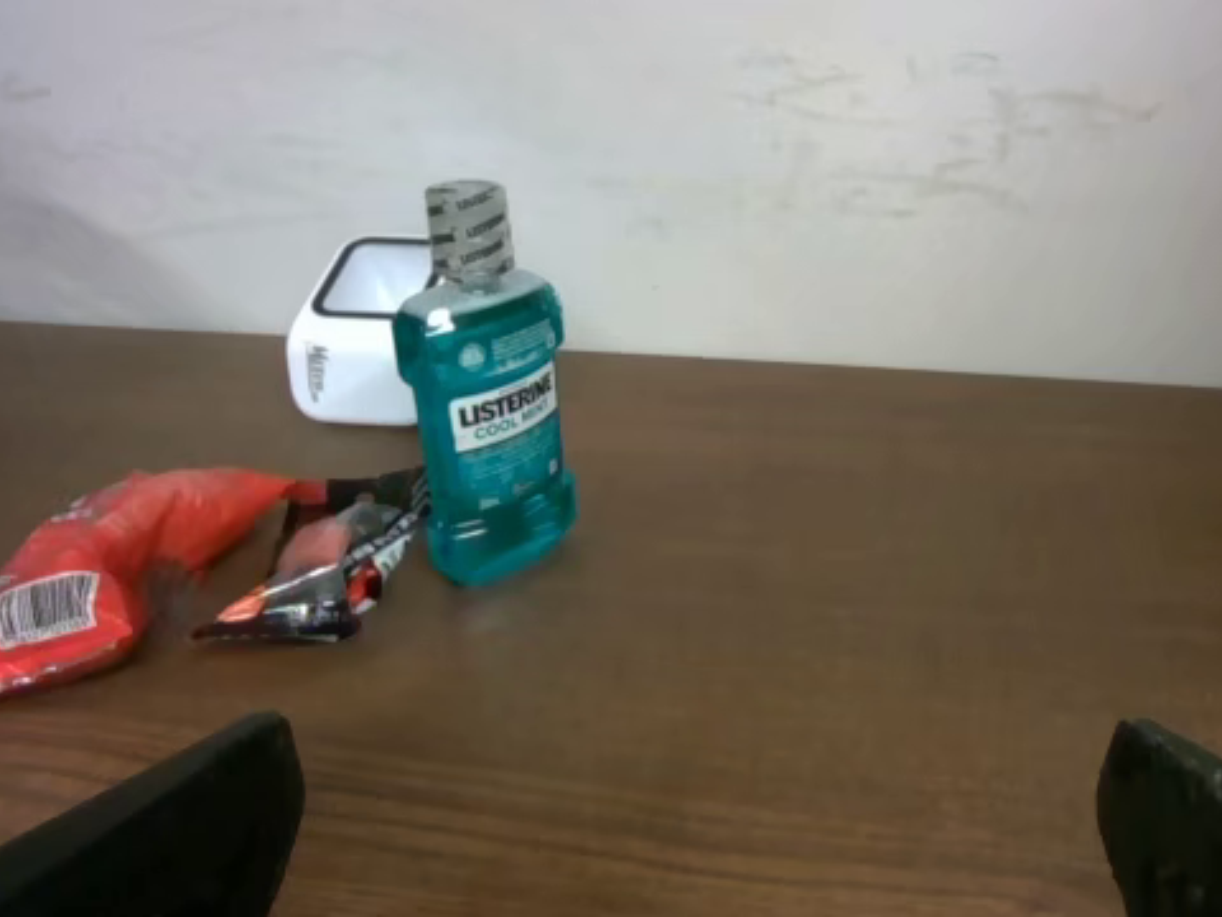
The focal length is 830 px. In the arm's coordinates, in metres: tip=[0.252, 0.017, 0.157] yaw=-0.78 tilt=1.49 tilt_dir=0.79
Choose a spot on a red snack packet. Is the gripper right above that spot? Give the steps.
Red snack packet: at (49, 625)
Where the gripper would land: below the picture
Gap right in the picture ≈ -0.229 m
Gap up in the picture ≈ 0.158 m
Picture right, in the arm's axes = (cos(yaw), sin(yaw)) = (cos(-0.78), sin(-0.78)) = (0.711, -0.703)
Picture up, in the arm's axes = (-sin(yaw), cos(yaw)) = (0.703, 0.711)
Move = gap right * picture right + gap up * picture up = -0.229 * (0.711, -0.703) + 0.158 * (0.703, 0.711) = (-0.052, 0.273) m
Goal = tip + move = (0.252, 0.017) + (-0.052, 0.273) = (0.200, 0.290) m
Length of the move = sqrt((-0.052)^2 + 0.273^2) = 0.278 m
Lined up (within 0.02 m)? 0.278 >= 0.02, so no
